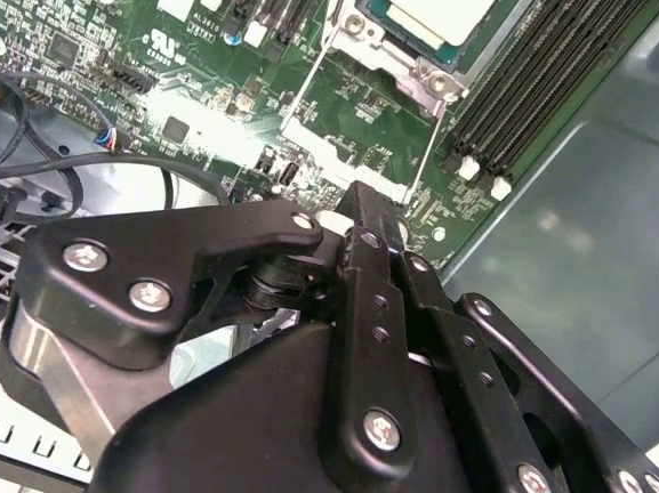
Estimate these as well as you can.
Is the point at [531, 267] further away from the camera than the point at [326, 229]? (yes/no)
Yes
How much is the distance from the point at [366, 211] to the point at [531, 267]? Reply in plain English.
Straight-line distance, the point at [366, 211] to the point at [531, 267]: 3.8 inches.
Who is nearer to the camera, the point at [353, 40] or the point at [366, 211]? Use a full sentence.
Between the point at [366, 211] and the point at [353, 40], the nearer to the camera turns out to be the point at [366, 211].
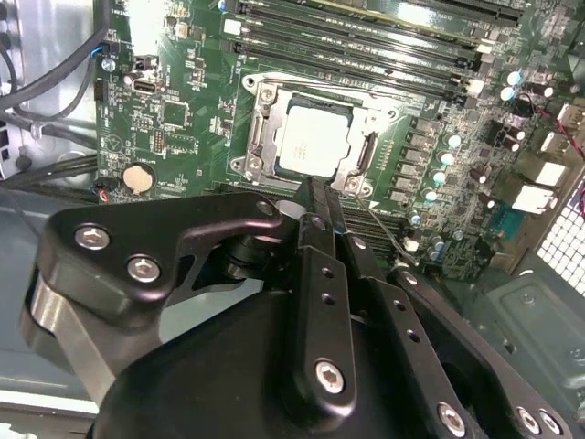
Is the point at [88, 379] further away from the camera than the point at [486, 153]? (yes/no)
No
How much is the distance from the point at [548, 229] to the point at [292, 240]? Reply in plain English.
Straight-line distance, the point at [548, 229] to the point at [292, 240]: 8.4 inches.
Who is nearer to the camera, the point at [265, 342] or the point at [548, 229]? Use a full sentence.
Between the point at [548, 229] and the point at [265, 342], the nearer to the camera turns out to be the point at [265, 342].
